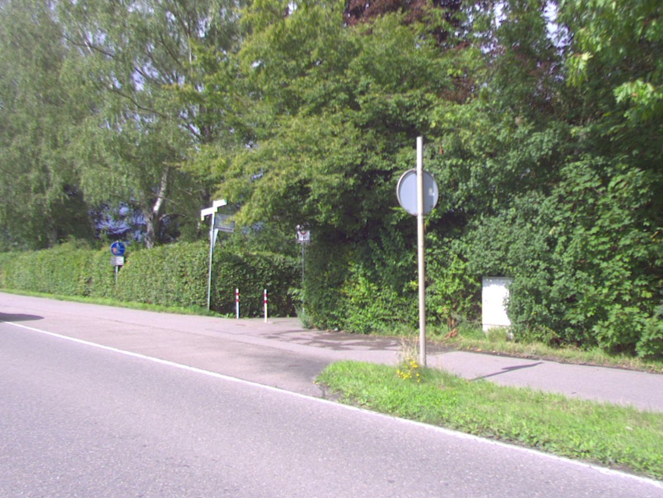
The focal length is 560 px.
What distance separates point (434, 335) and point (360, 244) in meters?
2.77

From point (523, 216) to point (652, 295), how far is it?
2575mm

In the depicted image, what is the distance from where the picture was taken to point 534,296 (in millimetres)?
10034

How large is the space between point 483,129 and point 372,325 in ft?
17.3

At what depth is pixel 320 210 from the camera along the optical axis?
40.9 feet

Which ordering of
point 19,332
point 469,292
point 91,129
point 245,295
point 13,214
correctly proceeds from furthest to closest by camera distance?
1. point 13,214
2. point 91,129
3. point 245,295
4. point 19,332
5. point 469,292

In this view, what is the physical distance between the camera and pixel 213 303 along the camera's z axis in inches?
769

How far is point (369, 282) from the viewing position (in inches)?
514

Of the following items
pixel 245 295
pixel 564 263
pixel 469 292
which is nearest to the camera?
pixel 564 263

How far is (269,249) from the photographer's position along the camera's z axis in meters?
22.5

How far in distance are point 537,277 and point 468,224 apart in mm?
2159

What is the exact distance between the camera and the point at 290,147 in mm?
13391

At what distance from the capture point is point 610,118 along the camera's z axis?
1034cm

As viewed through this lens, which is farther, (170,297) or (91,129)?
(91,129)

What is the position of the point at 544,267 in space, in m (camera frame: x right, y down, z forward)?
(4.06, 0.34, 10.28)

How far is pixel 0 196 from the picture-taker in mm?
38763

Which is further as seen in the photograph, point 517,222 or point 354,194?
point 354,194

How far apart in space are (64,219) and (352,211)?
3549cm

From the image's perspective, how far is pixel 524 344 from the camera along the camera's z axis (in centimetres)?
1054

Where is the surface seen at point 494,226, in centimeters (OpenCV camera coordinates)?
(323, -43, 1070)

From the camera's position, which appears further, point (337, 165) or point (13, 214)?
point (13, 214)

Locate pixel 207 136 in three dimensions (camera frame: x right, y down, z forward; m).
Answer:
(-5.31, -4.75, 24.67)

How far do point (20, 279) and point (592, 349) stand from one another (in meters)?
32.8
